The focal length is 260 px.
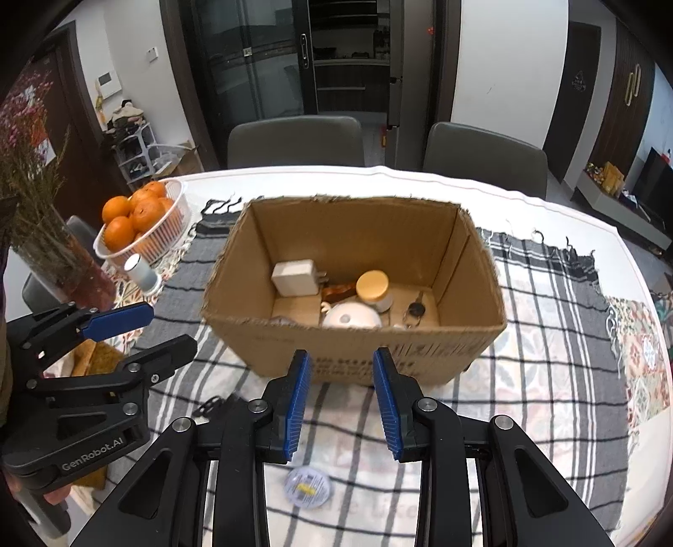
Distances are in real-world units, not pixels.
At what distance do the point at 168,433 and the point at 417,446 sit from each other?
0.076 metres

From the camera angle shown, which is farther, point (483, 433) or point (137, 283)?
point (137, 283)

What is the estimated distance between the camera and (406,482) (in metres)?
0.218

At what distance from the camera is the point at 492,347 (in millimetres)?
301

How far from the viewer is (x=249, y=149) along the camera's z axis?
586mm

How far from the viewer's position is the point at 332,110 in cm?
268.7

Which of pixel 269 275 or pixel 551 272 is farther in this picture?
pixel 551 272

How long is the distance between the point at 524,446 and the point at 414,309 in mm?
275

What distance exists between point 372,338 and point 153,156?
1915 mm

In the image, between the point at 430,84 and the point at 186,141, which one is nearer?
the point at 430,84

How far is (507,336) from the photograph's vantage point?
1.008 feet

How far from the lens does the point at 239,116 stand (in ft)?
4.202

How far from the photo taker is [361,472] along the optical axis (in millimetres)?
230

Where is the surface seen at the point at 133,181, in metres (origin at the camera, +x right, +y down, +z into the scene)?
(-1.453, -0.764, 1.270)

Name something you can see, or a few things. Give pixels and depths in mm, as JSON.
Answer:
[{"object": "tan lid", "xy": [373, 286], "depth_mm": 307}, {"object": "checked cloth", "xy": [547, 336], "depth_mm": 298}]

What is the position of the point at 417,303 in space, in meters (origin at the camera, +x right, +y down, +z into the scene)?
(0.101, 0.017, 0.329)

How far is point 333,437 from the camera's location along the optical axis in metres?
0.255

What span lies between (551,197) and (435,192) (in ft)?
7.503
